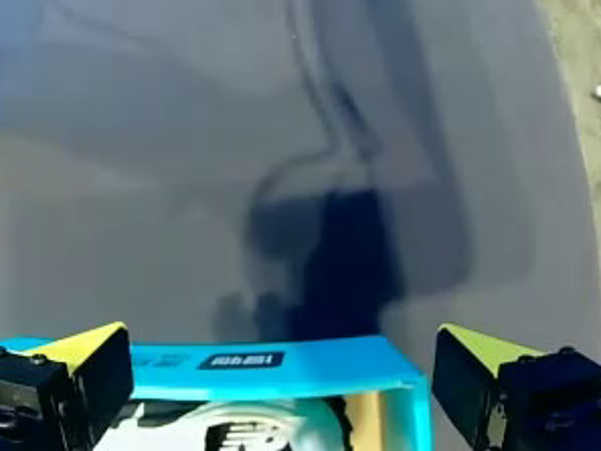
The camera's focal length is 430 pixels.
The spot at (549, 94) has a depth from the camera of 378 mm.
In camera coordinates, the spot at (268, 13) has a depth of 396 mm.
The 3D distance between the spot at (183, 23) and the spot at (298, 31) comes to 123 mm.
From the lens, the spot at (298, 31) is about 393 mm away.
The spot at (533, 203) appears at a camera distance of 368 mm.
